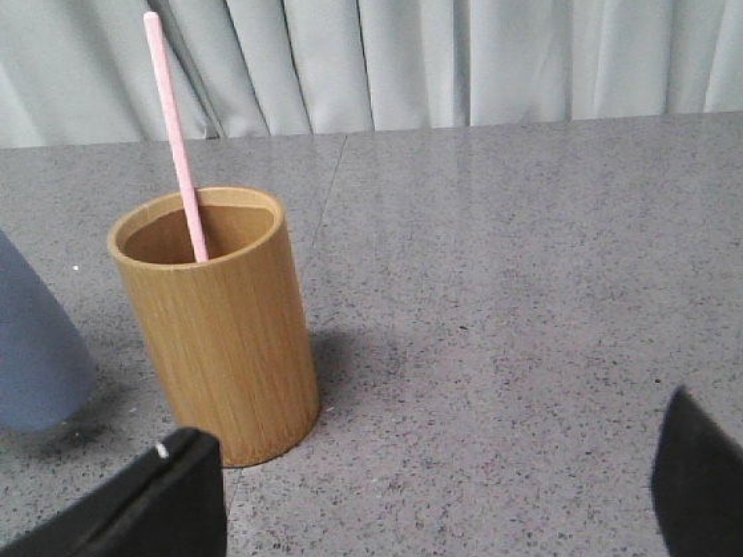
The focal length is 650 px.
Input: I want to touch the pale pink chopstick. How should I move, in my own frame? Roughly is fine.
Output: Should be 137mm to the left, 81mm up and 252mm forward.
